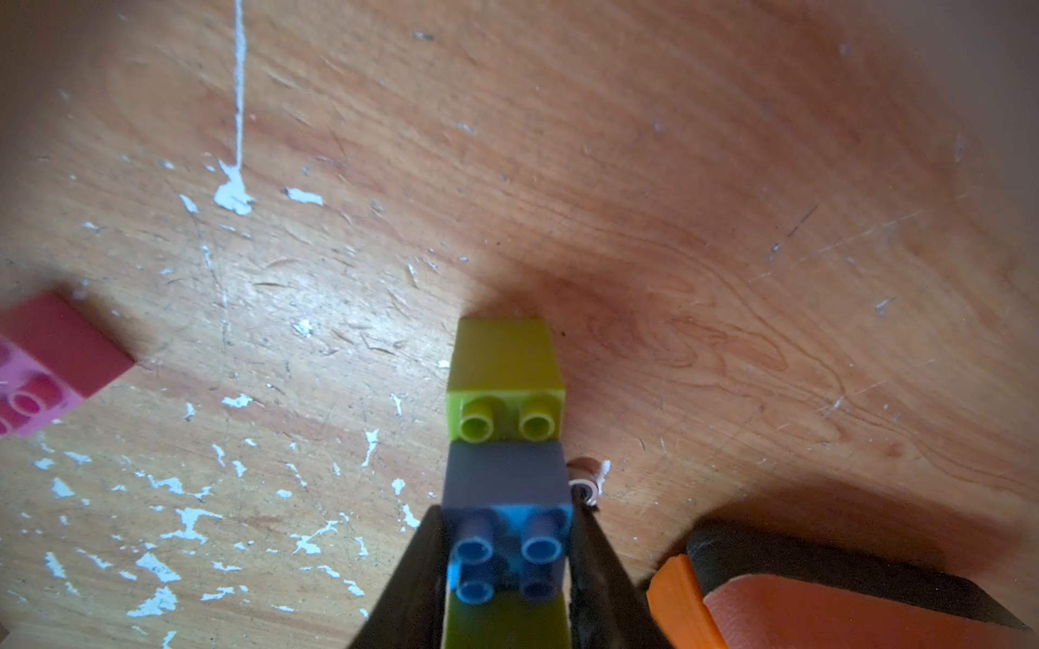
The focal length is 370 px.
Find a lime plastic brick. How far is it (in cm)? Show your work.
Pixel: (506, 390)
Opposite edges: (448, 380), (562, 380)
Span in pixels = 562 - 448 = 114 px
True span ~ 3.0 cm
Depth = focal length * true span / span in pixels = 370 * 3.0 / 114 = 9.7 cm
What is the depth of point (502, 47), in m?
0.095
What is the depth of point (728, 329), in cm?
13.3
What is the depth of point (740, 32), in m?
0.095
